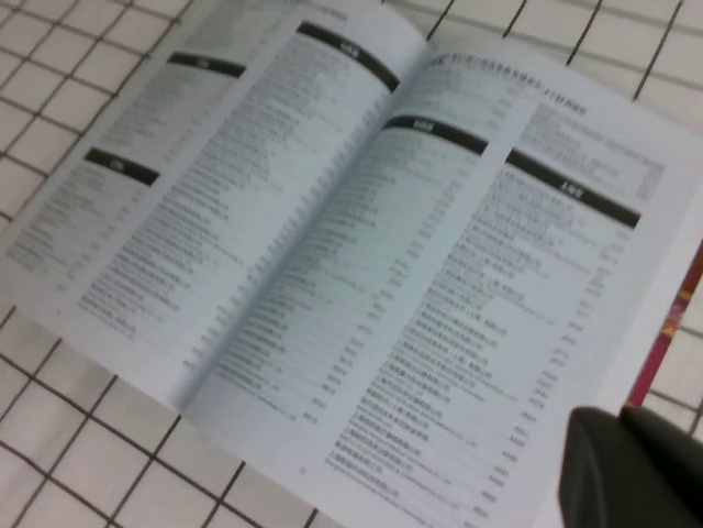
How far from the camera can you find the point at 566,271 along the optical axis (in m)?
0.375

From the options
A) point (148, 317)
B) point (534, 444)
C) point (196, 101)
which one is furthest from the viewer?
point (196, 101)

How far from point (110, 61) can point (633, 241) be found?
402mm

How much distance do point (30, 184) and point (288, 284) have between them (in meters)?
0.222

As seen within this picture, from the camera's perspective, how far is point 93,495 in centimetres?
37.6

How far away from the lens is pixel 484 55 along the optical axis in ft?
1.470

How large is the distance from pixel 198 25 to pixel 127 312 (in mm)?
250

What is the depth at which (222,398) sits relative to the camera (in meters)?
0.372

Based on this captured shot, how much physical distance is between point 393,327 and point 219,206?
5.10 inches

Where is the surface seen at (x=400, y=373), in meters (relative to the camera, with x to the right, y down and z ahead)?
(0.028, 0.052, 0.367)

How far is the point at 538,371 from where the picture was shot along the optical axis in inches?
13.99

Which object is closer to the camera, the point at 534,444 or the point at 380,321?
the point at 534,444

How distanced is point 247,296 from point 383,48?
19.7cm

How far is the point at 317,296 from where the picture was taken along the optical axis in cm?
38.4

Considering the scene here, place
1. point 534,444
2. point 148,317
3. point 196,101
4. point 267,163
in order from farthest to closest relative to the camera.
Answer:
point 196,101
point 267,163
point 148,317
point 534,444

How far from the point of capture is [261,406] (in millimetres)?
371

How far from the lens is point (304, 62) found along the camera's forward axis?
44.6 cm

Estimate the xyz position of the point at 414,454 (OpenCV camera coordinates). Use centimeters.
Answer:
(3.4, 9.2, 34.9)

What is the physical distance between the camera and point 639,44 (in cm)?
45.4

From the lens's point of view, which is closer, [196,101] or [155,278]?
[155,278]

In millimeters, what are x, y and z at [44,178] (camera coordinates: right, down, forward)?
(-217, -71, 479)

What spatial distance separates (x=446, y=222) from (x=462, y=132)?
2.55 inches

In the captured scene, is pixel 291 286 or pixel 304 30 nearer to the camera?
pixel 291 286
